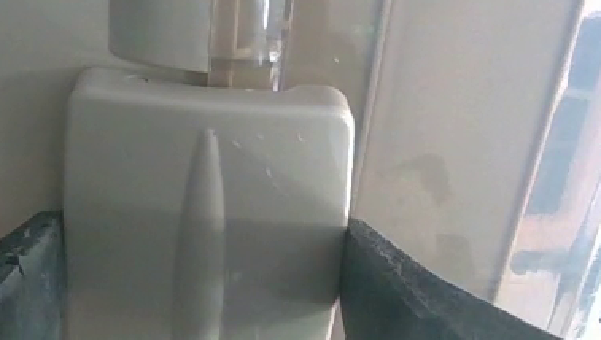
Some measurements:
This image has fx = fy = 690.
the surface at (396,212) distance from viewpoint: 16.6 cm
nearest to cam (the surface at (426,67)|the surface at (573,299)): the surface at (426,67)
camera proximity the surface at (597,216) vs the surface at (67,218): the surface at (67,218)
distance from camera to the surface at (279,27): 13.1 cm
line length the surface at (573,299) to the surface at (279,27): 12.2 cm
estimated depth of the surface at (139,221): 13.1 cm
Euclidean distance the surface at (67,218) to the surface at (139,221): 1.4 cm
